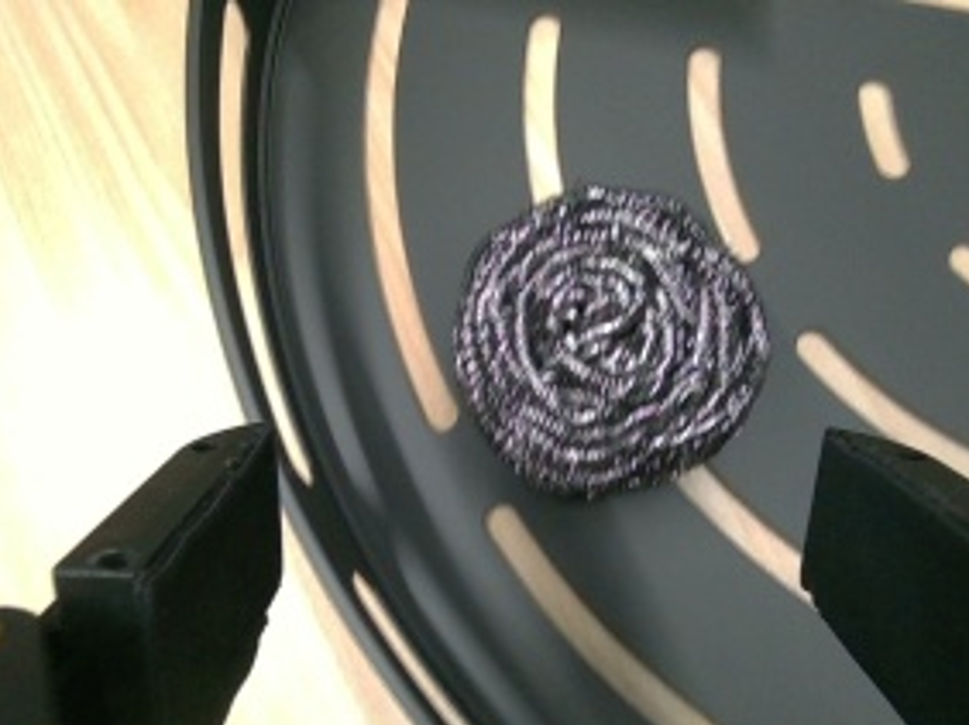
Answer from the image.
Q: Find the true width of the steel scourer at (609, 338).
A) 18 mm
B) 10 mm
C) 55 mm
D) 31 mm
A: C
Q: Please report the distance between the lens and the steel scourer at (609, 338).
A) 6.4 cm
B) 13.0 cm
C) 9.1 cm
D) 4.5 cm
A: B
